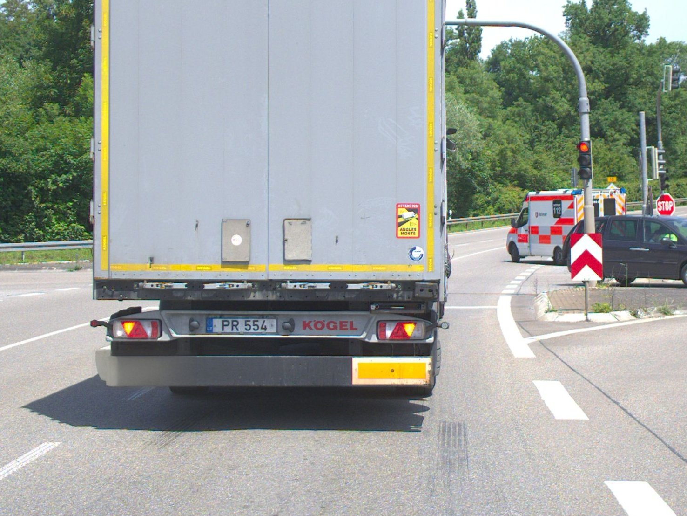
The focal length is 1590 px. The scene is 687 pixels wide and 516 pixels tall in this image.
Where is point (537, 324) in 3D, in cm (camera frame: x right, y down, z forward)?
(298, 101, 2443)

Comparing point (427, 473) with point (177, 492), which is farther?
point (427, 473)

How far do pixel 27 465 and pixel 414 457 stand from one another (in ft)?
8.44

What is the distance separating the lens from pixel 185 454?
10926 millimetres

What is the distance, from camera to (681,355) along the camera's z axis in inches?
735

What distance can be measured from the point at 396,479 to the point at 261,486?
831 mm

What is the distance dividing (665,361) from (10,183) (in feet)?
161

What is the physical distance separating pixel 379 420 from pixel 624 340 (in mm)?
10035

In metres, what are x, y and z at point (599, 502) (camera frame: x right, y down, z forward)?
(1.43, 1.35, 8.85)

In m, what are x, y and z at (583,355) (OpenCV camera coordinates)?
(2.87, 1.15, 18.98)

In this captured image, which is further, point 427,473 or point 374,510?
point 427,473

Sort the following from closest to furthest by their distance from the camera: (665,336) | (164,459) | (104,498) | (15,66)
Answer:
(104,498), (164,459), (665,336), (15,66)

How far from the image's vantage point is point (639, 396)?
14331mm

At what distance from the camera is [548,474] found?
978 cm

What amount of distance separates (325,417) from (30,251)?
170 feet

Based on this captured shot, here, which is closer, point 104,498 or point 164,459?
point 104,498

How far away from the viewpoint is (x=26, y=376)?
53.9 ft

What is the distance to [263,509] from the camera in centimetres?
861

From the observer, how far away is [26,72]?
77000 mm

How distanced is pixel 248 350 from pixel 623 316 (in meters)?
13.6

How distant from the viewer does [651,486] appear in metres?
9.39

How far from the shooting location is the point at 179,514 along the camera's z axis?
8445 mm

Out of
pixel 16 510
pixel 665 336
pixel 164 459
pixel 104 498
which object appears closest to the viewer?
pixel 16 510
